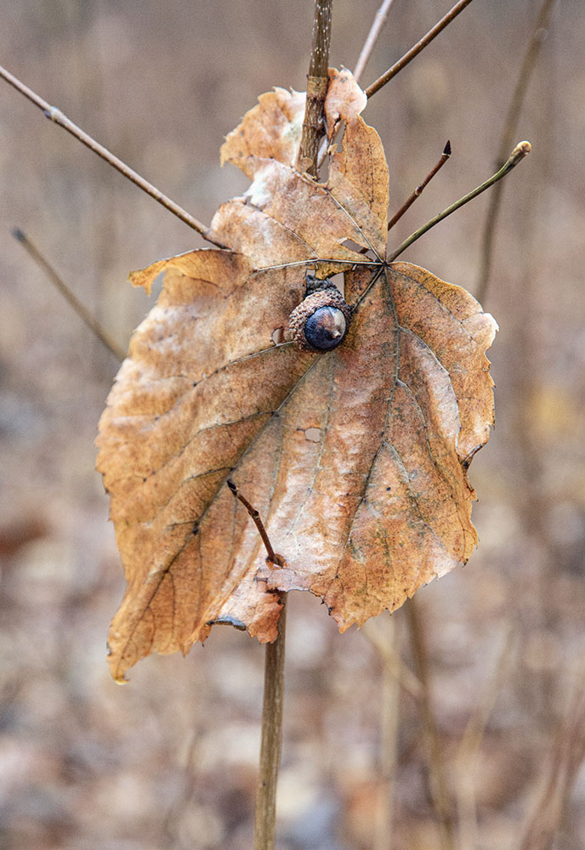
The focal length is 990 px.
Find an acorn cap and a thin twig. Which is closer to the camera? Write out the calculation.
Acorn cap: at (312, 308), depth ≈ 22.3 cm
Thin twig: at (467, 198), depth ≈ 19.7 cm
Comparison: 19.7 < 22.3
Closer: thin twig
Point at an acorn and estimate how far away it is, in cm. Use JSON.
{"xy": [320, 316], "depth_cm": 22.2}
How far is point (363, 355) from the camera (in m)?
0.229
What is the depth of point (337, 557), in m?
0.223
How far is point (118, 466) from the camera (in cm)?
24.8
